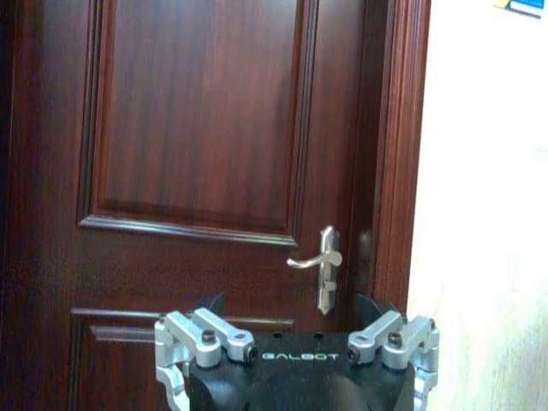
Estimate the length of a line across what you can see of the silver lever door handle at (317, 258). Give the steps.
Actual span ≈ 11.2 cm
Opposite edges: (287, 261), (341, 257)
Span in the image = √((341 − 287)² + (261 − 257)²) = 54 px
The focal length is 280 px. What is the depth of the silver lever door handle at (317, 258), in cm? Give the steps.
Distance from the camera = focal length × actual span ÷ span in the image = 280 × 11.2 ÷ 54 = 58.1 cm
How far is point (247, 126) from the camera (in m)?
0.580
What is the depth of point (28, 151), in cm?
50.9
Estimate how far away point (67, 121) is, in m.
0.520
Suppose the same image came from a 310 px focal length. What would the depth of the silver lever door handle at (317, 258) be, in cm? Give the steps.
Distance from the camera = focal length × actual span ÷ span in the image = 310 × 11.2 ÷ 54 = 64.3 cm
